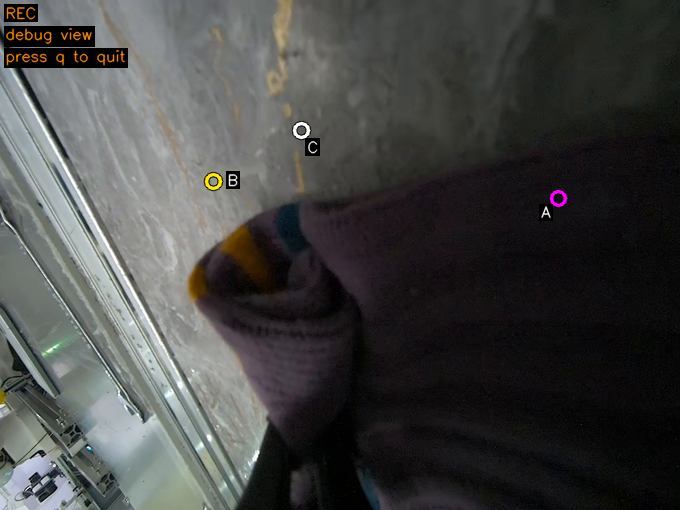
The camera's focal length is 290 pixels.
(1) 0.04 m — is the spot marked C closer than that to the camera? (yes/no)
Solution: no
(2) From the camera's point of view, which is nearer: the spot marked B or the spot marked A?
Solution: the spot marked A
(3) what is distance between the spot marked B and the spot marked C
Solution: 0.035 m
